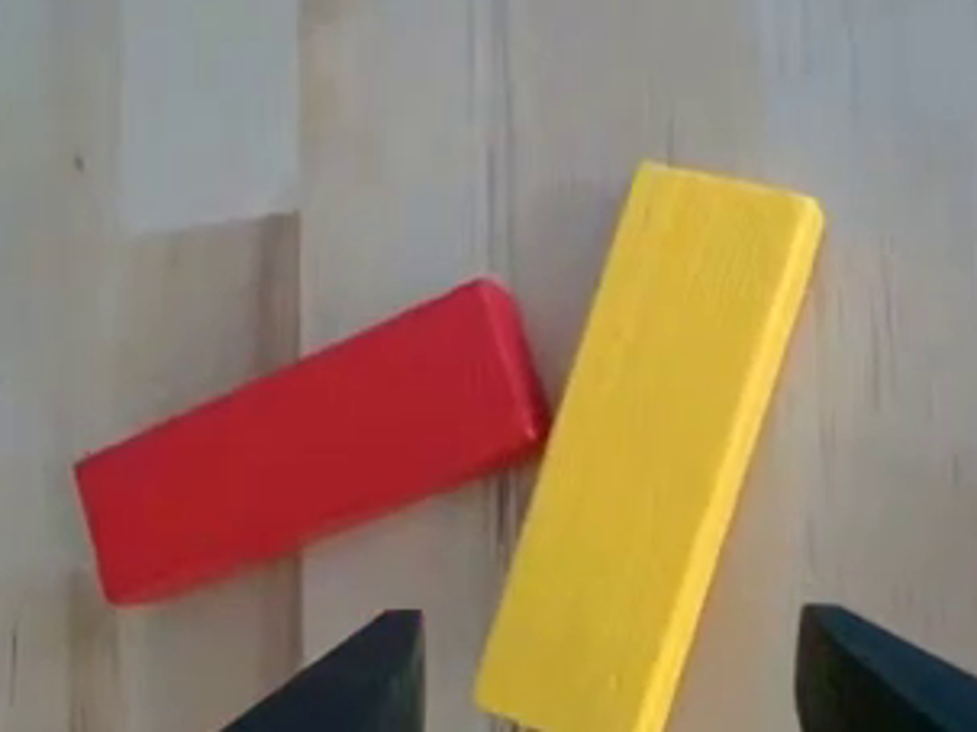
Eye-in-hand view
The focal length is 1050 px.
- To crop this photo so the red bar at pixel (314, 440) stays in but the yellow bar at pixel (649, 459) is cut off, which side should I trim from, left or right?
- right
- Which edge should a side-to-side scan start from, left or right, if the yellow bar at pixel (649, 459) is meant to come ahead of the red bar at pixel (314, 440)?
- right
